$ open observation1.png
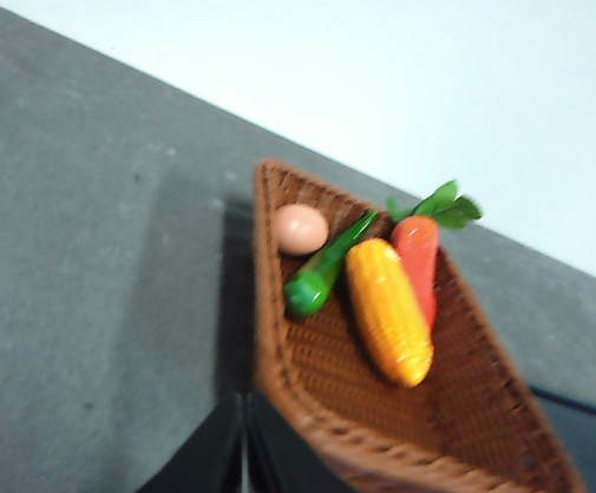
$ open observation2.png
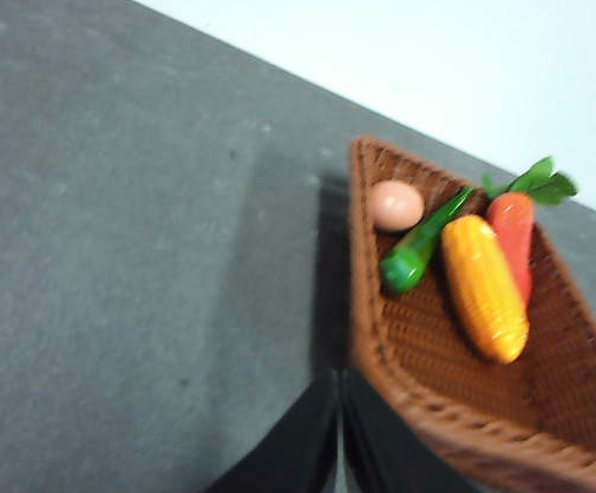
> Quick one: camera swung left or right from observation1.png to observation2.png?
left
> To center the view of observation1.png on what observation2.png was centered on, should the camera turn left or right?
left
